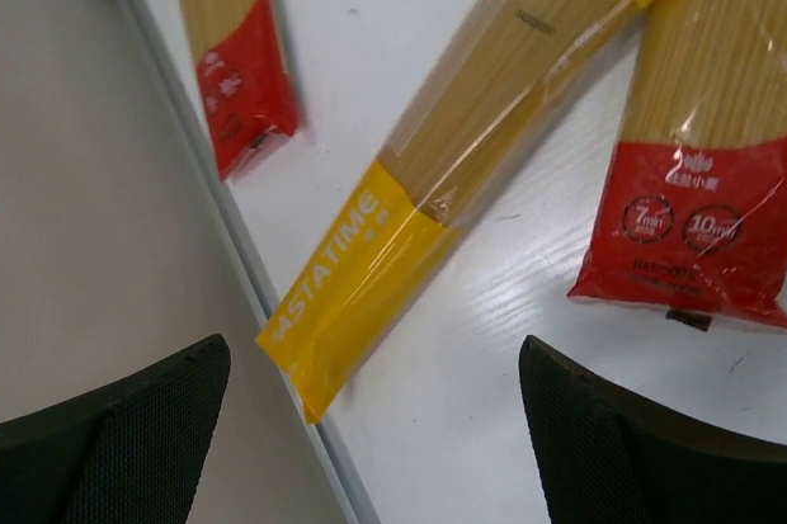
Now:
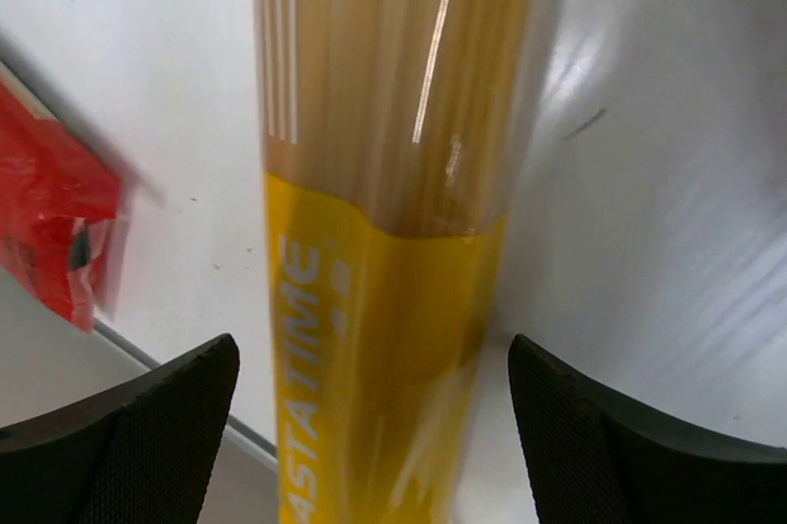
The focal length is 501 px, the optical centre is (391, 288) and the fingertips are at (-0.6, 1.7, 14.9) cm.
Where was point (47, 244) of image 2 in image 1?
[250, 129]
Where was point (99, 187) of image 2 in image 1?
[292, 119]
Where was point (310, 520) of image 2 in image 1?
[285, 332]
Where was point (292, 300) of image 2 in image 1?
[352, 217]
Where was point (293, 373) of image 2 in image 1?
[329, 251]
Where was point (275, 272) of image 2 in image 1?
[352, 203]
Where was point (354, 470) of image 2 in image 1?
[331, 307]
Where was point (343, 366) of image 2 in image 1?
[358, 255]
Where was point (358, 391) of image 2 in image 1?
[358, 269]
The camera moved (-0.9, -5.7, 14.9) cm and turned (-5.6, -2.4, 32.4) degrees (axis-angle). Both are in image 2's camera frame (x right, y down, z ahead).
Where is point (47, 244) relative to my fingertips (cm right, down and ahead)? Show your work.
In image 1: (250, 129)
Lens distortion: small
Without the rotation = (250, 129) rotated by (5.6, 2.4, -32.4) degrees = (191, 176)
Disparity in x = 191 - 47 = 144 px
Pixels from centre = 191 - 391 = -200 px
Depth = (focal length * move right - pixels from centre * move ahead) / disparity = (501 * (-0.9) - (-200) * 14.9) / 144 = (-450.9 - (-2980)) / 144 = 2529.1 / 144 = 17.6 cm
Right of the camera ≈ -12.3 cm
Down from the camera ≈ -1.6 cm
From the fingertips = (right, down, depth) - fingertips = (-12.3, -1.6, 17.6) - (-0.6, 1.7, 14.9) = (-11.7, -3.3, 2.7) cm
If I closed now, would that point be between the fingertips? no
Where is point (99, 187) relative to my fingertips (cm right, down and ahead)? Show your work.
In image 1: (292, 119)
Lens distortion: small
Without the rotation = (292, 119) rotated by (5.6, 2.4, -32.4) degrees = (220, 144)
Disparity in x = 220 - 99 = 121 px
Pixels from centre = 220 - 391 = -171 px
Depth = (focal length * move right - pixels from centre * move ahead) / disparity = (501 * (-0.9) - (-171) * 14.9) / 121 = (-450.9 - (-2547.9)) / 121 = 2097 / 121 = 17.3 cm
Right of the camera ≈ -10.2 cm
Down from the camera ≈ -3.6 cm
From the fingertips = (right, down, depth) - fingertips = (-10.2, -3.6, 17.3) - (-0.6, 1.7, 14.9) = (-9.6, -5.3, 2.4) cm
If I closed now, would that point be between the fingertips? no
